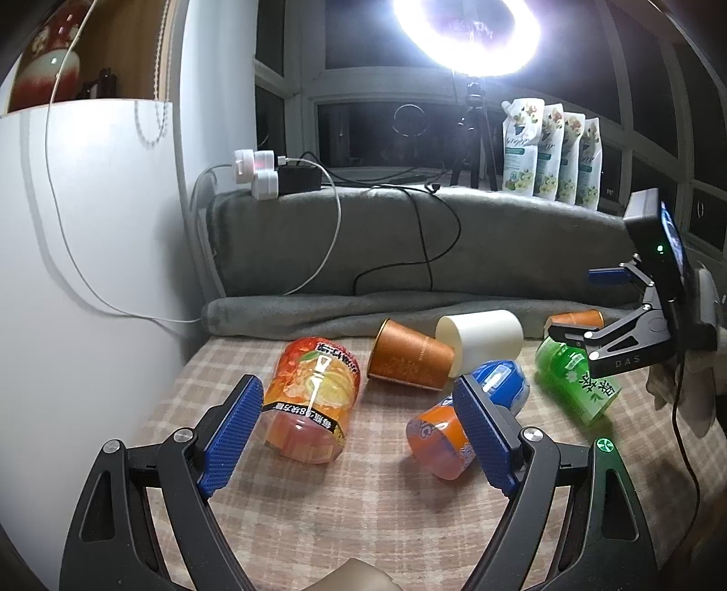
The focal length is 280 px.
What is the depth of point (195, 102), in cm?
32.8
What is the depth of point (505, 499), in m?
0.169
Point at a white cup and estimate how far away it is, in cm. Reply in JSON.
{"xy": [480, 337], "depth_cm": 28.0}
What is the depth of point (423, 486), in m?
0.196
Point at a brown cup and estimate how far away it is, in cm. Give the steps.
Position in the image: (405, 356)
Edge pixels: (373, 346), (449, 370)
Span in the image = sqrt((449 - 373)^2 + (370 - 346)^2) = 80 px
True span: about 8.2 cm
Distance from the camera = focal length * true span / span in the image = 280 * 8.2 / 80 = 28.7 cm
